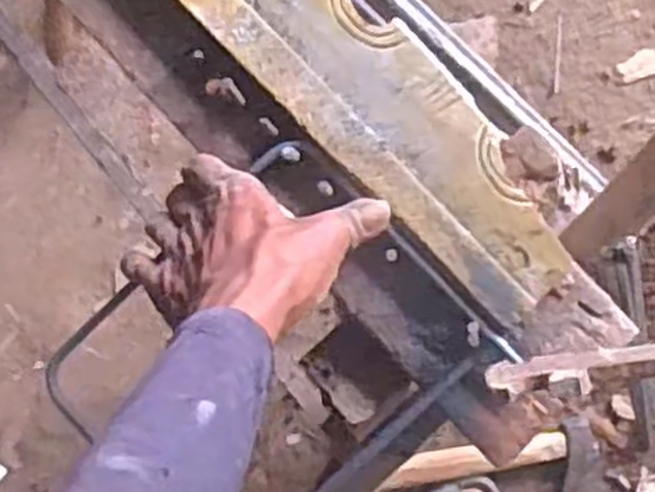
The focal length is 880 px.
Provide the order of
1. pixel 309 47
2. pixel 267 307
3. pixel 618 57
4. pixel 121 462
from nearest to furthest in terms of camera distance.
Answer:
pixel 121 462 < pixel 267 307 < pixel 309 47 < pixel 618 57

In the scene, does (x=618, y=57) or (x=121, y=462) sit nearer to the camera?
(x=121, y=462)

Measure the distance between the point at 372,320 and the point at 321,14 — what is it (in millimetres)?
179

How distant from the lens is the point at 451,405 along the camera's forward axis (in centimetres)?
51.1

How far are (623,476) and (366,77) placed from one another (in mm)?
963

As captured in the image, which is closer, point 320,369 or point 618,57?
point 320,369

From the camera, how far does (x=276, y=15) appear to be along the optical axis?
0.502 m

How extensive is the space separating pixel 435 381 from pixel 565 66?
85.3 cm

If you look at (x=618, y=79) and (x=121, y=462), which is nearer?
(x=121, y=462)

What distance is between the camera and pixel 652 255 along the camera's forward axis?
1198 millimetres

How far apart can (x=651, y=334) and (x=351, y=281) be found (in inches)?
33.11

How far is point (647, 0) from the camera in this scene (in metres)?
1.215

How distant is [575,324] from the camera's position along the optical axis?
0.502 meters

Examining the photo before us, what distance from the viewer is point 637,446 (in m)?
1.255

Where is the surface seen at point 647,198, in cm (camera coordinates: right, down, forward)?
(44.9, -6.7, 120.5)

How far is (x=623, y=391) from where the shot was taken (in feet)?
4.081

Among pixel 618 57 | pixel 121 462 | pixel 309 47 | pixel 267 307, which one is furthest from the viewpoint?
pixel 618 57

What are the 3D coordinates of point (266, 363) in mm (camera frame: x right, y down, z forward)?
(-27, 52, 393)

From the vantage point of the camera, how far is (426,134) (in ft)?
1.629

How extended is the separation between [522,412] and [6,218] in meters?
1.025

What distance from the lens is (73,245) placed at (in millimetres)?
1330

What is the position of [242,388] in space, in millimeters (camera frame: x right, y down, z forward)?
(-35, 60, 376)

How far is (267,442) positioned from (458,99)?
33.53 inches
